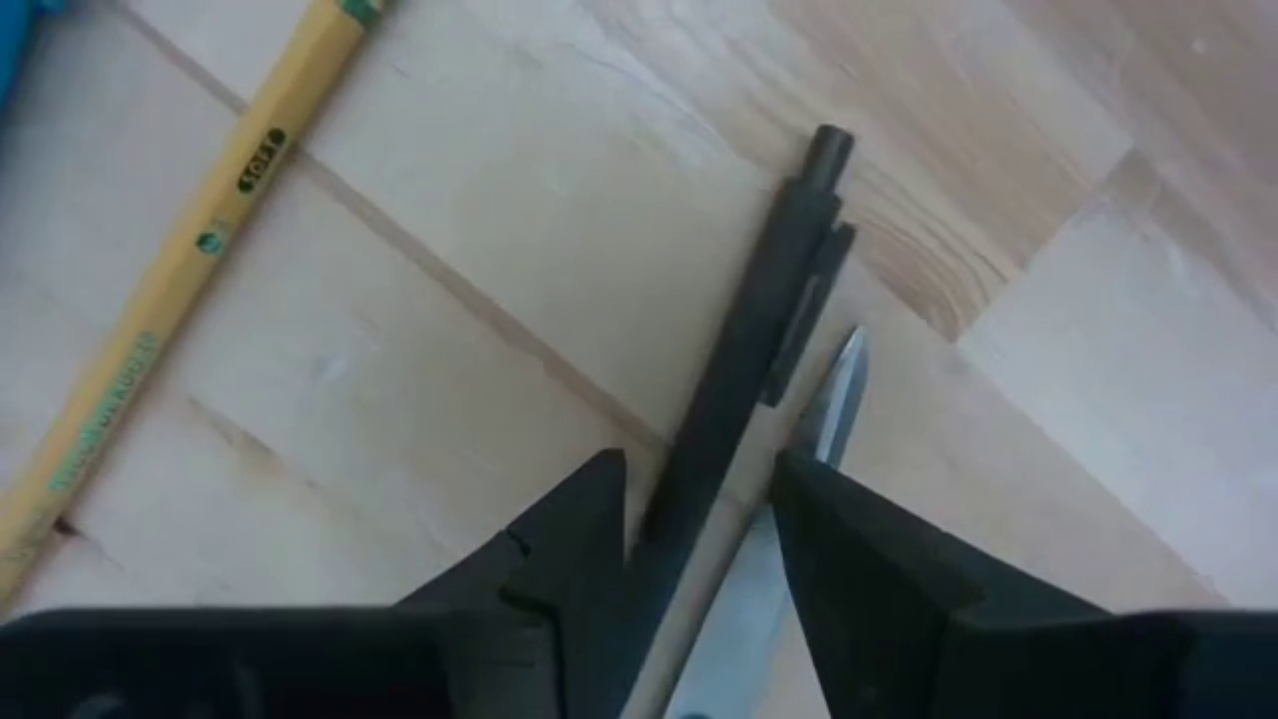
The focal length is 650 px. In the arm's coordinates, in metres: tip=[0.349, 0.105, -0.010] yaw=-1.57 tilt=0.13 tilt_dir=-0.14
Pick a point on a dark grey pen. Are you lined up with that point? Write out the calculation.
Dark grey pen: pixel (749, 360)
Where the gripper would land: (699, 466)
Error right in the picture: about 0.009 m
Error up in the picture: about 0.018 m
Picture right, in the arm's axes = (cos(yaw), sin(yaw)) = (cos(-1.57), sin(-1.57)) = (0.001, -1.000)
Picture up, in the arm's axes = (-sin(yaw), cos(yaw)) = (1.000, 0.001)
Move = error right * picture right + error up * picture up = 0.009 * (0.001, -1.000) + 0.018 * (1.000, 0.001) = (0.018, -0.009) m
Target = tip + move = (0.349, 0.105) + (0.018, -0.009) = (0.367, 0.096) m
Distance to move = sqrt(0.018^2 + (-0.009)^2) = 0.02012 m
Lined up (within 0.02 m)? 0.02012 >= 0.02, so no
